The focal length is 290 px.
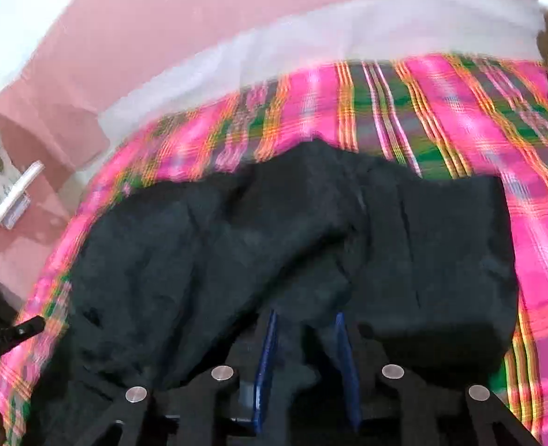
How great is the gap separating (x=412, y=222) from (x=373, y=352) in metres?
0.130

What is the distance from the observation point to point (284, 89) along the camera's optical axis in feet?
2.024

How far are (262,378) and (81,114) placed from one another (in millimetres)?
1202

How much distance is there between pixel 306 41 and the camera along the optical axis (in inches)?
23.81

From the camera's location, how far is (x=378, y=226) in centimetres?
19.0

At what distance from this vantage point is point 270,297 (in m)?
0.179

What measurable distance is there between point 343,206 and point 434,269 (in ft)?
0.246

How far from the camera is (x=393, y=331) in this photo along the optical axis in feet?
0.482

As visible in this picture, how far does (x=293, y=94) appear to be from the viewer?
1.911 ft

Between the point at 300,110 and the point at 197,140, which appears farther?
the point at 197,140

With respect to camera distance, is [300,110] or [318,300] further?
[300,110]

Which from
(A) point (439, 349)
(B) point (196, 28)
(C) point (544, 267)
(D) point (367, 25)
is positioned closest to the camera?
(A) point (439, 349)

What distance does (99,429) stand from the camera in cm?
4.7

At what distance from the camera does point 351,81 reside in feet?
1.803

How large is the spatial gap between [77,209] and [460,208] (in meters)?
0.836

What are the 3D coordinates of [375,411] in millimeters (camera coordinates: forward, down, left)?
(57, 47, -24)

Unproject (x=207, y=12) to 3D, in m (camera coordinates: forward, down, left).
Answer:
(0.582, -0.542, 0.186)
